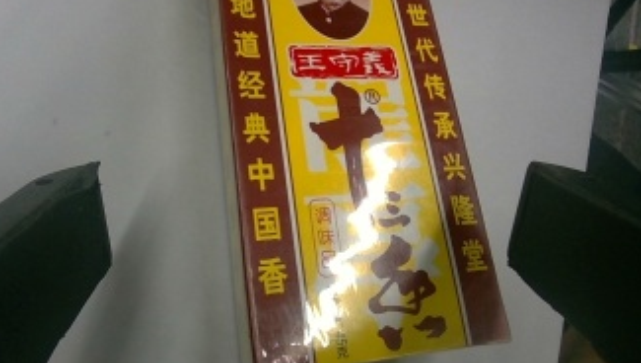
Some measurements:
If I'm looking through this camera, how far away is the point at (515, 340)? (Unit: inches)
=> about 4.9 inches
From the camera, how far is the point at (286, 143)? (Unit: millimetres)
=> about 96 millimetres
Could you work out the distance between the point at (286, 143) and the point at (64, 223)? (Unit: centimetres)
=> about 4.8 centimetres
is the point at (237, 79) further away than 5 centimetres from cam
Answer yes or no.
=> yes
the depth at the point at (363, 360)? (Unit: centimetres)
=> about 8.6 centimetres
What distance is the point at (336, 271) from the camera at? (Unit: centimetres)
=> about 9.0 centimetres
